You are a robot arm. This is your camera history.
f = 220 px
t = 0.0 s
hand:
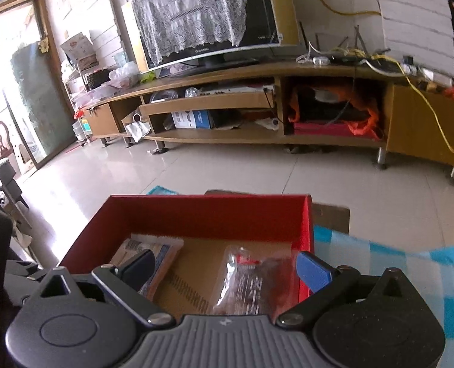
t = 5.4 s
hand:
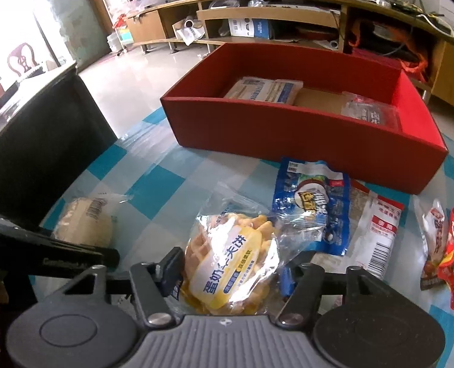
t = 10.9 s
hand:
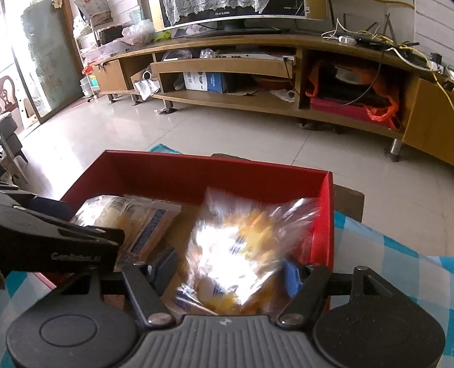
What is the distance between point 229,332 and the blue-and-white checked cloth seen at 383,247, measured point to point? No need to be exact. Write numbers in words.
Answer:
twenty-four centimetres
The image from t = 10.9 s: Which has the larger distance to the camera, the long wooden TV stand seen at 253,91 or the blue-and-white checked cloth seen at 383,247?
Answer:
the long wooden TV stand
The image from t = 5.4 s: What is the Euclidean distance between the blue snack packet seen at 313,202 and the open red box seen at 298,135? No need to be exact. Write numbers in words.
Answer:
six centimetres
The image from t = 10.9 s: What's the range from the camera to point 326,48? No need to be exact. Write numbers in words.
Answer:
fifty-seven centimetres
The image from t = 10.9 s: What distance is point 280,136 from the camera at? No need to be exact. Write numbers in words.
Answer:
eighty-six centimetres
